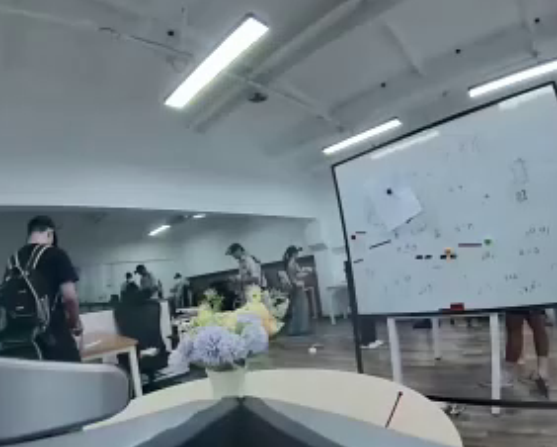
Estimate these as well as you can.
Question: Tell me how far it is between the spot at (127,194) and the spot at (315,84). [meters]
Answer: around 2.67 metres

Question: Tell me how far it is between the spot at (441,347) and the spot at (502,210). [meters]
Answer: around 2.57 metres

Question: Tell me how far it is between the spot at (394,119) and the spot at (417,14). [meters]
Answer: around 1.33 metres

Question: In this picture, how far from the camera is the spot at (315,84) (meters)?
Answer: around 3.70 metres

Question: Depth to the spot at (441,347), please. [meters]
Answer: around 3.03 metres

Question: Let me know the depth of the spot at (394,119). [meters]
Answer: around 3.71 metres

Question: 1.8 metres — is the spot at (127,194) closer than that to the camera? (Y/N)
Answer: N

Question: Could you estimate how far the spot at (417,14) is from the camera (meters)?
Answer: around 2.62 metres

